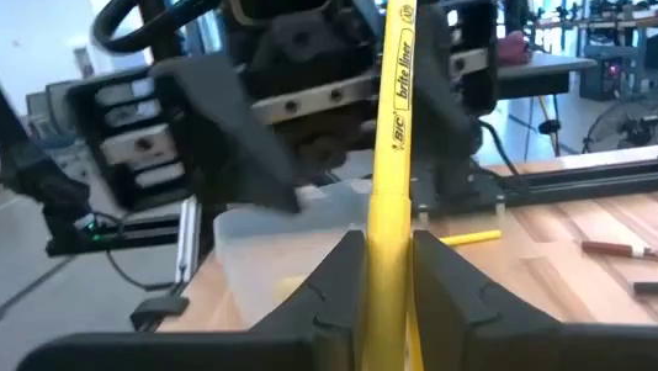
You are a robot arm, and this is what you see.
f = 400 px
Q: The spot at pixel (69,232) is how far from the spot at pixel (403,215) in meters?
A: Roughly 0.677m.
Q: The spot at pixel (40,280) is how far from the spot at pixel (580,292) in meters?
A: Roughly 2.927m.
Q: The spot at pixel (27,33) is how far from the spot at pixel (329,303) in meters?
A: Roughly 4.874m.
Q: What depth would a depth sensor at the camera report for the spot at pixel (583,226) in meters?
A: Somewhere near 0.478m.
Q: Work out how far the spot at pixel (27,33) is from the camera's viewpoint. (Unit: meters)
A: Estimated at 3.799m.
